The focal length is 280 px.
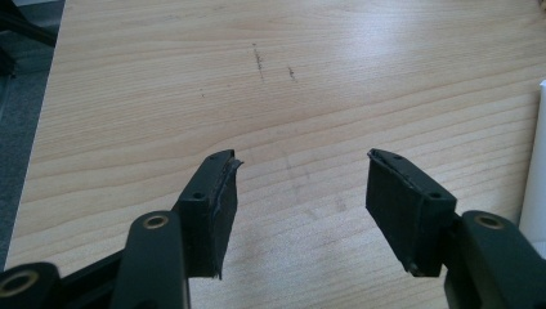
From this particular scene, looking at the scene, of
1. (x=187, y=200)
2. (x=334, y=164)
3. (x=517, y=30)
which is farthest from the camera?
(x=517, y=30)

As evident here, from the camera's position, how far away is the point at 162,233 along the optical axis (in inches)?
2.47

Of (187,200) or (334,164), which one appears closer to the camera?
(187,200)

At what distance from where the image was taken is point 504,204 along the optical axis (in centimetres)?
14.6

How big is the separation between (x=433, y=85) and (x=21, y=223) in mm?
259

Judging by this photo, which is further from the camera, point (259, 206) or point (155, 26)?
point (155, 26)

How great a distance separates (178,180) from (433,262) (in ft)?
0.415

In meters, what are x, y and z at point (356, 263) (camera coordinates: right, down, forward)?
(0.040, 0.052, 0.132)

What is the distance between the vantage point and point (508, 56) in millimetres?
204

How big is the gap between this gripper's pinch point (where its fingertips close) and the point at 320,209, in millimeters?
43

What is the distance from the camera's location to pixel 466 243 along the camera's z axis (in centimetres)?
6.3

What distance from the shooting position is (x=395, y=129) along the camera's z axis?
171mm

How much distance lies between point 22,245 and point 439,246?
18.3 cm

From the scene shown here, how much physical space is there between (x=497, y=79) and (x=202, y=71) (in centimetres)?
20.7

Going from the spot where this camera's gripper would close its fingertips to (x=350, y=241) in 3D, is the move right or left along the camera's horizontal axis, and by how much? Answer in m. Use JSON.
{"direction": "right", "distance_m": 0.028}

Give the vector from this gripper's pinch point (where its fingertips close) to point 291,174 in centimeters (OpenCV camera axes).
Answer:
(0.0, 0.5, 4.5)

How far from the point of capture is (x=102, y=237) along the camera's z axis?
5.53 inches

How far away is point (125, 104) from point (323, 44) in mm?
149

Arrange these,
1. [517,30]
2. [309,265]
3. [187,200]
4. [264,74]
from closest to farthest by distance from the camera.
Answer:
[187,200] → [309,265] → [264,74] → [517,30]

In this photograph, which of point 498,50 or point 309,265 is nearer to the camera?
point 309,265

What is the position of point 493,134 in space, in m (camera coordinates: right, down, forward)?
(0.136, -0.012, 0.169)

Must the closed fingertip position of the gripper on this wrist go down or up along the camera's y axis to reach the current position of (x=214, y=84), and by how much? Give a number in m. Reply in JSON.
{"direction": "up", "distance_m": 0.055}

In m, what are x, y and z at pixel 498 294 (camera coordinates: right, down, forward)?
(0.040, 0.024, 0.048)

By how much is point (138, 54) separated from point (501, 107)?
10.08 inches

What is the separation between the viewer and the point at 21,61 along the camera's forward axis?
1154mm

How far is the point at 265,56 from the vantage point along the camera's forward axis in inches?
8.14

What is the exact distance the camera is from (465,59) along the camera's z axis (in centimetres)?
20.2
